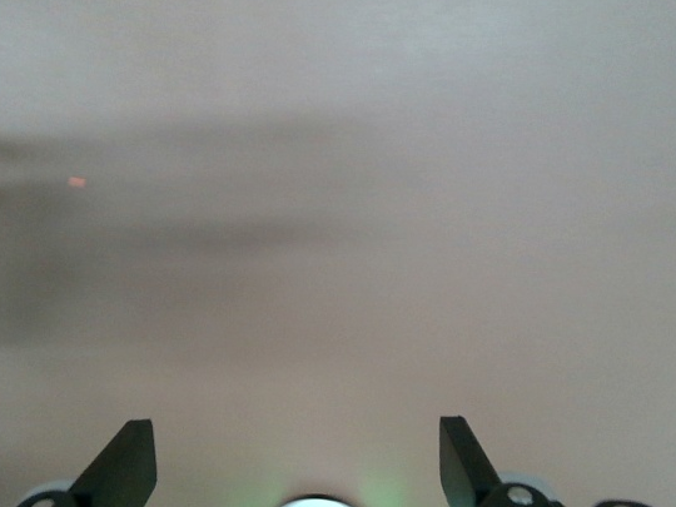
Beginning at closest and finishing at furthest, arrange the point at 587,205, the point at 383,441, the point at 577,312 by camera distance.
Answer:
the point at 587,205 < the point at 577,312 < the point at 383,441

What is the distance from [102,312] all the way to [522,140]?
0.55 m

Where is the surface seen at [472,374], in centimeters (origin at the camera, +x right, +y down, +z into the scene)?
(17.5, 15.8, 63.2)

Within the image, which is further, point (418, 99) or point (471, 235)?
point (471, 235)

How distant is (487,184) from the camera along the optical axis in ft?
1.78

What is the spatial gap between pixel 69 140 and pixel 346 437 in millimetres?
514

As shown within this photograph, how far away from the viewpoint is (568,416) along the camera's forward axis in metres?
0.65

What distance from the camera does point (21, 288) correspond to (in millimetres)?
604

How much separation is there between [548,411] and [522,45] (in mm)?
460

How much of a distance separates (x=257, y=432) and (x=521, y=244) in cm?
43.0

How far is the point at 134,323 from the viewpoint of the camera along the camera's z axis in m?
0.62

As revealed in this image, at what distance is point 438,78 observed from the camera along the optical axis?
506 mm

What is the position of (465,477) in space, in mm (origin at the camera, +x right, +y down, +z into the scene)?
(31, 55, 120)

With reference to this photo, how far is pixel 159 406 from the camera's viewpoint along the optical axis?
2.172 ft

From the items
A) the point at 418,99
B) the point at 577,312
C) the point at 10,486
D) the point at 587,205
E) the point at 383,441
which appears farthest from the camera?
the point at 10,486

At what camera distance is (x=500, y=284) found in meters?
0.59

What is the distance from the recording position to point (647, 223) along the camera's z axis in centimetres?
55.5

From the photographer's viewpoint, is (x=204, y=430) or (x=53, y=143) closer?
(x=53, y=143)

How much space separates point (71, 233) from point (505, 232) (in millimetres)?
515

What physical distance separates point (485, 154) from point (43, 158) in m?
0.50

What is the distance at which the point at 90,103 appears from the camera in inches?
20.58

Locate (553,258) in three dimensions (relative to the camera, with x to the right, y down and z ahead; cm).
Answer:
(25.4, 0.6, 57.2)

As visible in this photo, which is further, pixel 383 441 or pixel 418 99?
pixel 383 441
